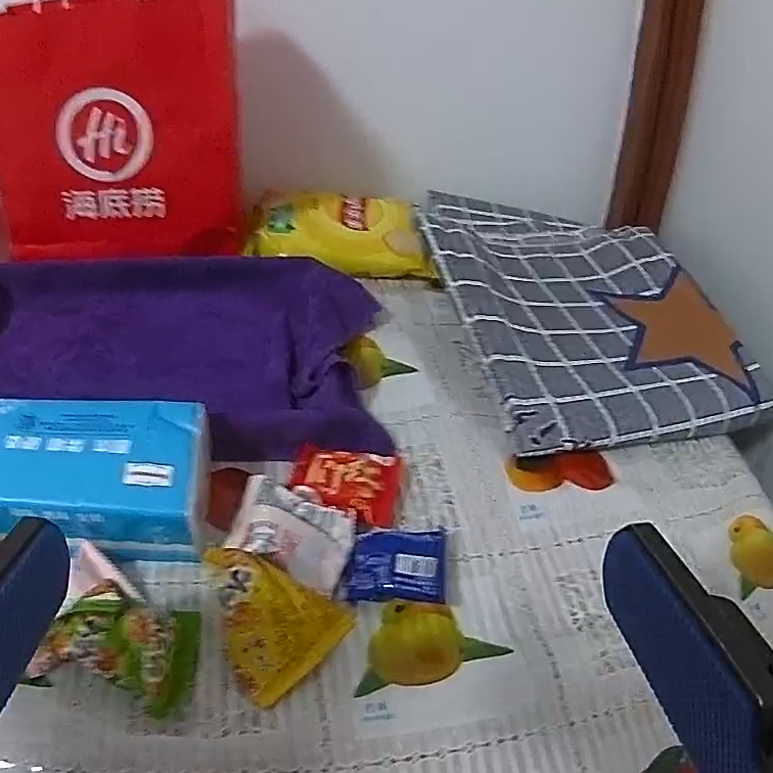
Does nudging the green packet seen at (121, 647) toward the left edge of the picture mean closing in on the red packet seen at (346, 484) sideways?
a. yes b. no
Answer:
b.
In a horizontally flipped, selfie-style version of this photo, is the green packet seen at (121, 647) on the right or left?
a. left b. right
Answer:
b.
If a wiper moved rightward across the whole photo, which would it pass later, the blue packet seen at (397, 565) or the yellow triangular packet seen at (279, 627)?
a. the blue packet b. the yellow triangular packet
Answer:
a.
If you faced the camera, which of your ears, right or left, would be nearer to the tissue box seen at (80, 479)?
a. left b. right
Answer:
b.
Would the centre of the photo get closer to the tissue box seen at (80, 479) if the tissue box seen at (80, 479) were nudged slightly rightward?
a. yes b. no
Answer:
a.
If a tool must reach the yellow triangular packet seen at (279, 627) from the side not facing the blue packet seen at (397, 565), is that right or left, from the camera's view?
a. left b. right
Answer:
a.
